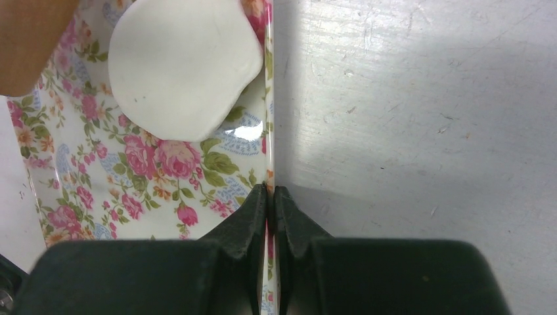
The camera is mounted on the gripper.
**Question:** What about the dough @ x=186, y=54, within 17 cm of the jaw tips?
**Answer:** yes

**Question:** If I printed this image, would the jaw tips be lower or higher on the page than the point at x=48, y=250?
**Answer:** higher

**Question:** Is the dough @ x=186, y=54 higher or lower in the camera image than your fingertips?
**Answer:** higher

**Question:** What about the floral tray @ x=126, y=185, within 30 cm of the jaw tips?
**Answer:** yes

